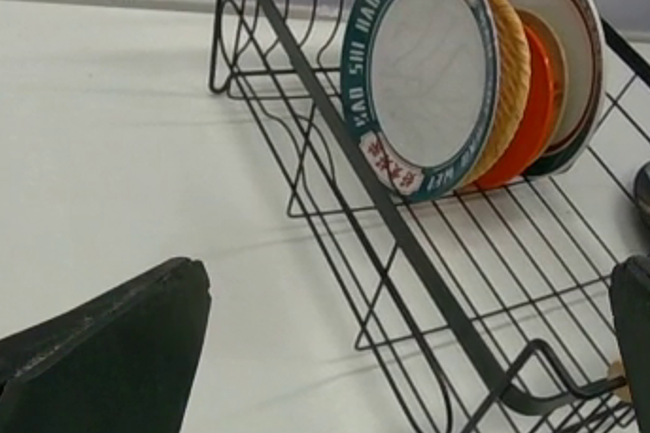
[INFO] remaining end effector advance to the round tan woven plate @ x=514, y=50: 35 centimeters
[INFO] the round tan woven plate @ x=514, y=50 left/right of gripper: right
